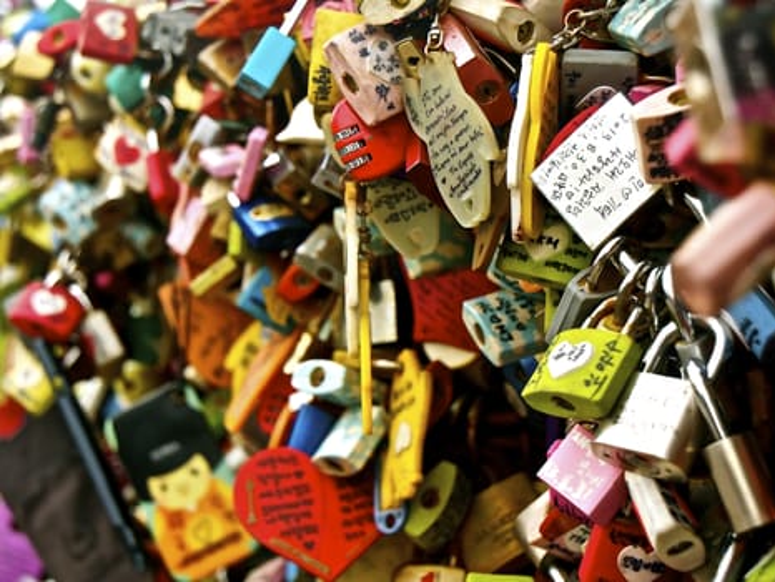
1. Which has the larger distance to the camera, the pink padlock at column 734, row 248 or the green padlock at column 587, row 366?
Comparing the pink padlock at column 734, row 248 with the green padlock at column 587, row 366, the object at greater depth is the green padlock.
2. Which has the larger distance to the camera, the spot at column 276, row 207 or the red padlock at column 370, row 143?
Comparing the spot at column 276, row 207 with the red padlock at column 370, row 143, the object at greater depth is the spot at column 276, row 207.
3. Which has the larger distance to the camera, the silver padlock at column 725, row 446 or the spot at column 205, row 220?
Comparing the silver padlock at column 725, row 446 with the spot at column 205, row 220, the object at greater depth is the spot at column 205, row 220.
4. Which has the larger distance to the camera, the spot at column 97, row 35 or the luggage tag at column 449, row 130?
Comparing the spot at column 97, row 35 with the luggage tag at column 449, row 130, the object at greater depth is the spot at column 97, row 35.
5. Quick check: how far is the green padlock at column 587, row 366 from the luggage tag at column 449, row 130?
The real-world distance between the green padlock at column 587, row 366 and the luggage tag at column 449, row 130 is approximately 11.9cm.
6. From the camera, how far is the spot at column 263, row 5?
From the viewpoint of this photo, the spot at column 263, row 5 is 81.2cm away.
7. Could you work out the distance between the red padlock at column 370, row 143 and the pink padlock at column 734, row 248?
Measured in 3D, the distance from the red padlock at column 370, row 143 to the pink padlock at column 734, row 248 is 26.4cm.
